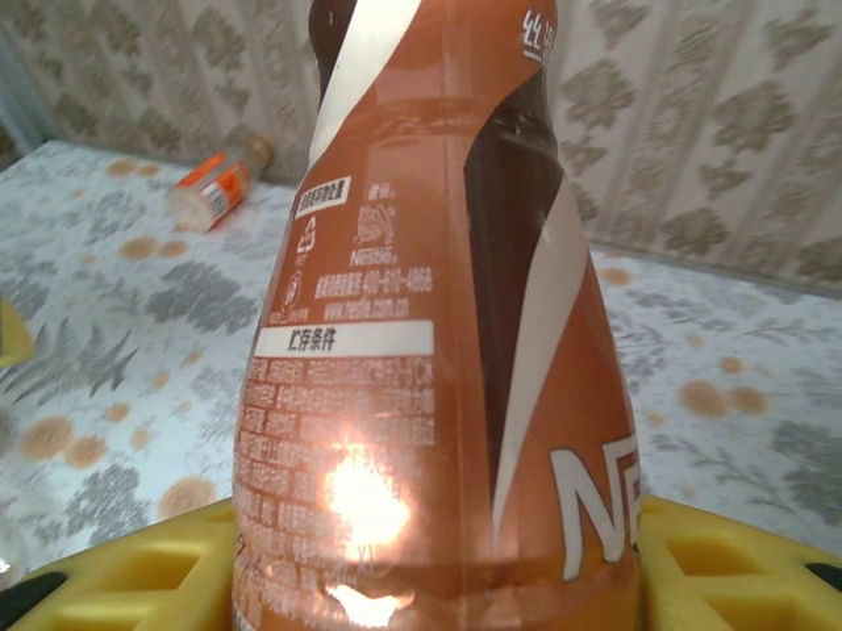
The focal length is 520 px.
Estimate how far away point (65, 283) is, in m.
0.554
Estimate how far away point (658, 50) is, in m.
0.454
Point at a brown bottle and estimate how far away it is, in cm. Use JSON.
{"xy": [437, 476], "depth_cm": 5.6}
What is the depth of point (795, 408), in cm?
45.4
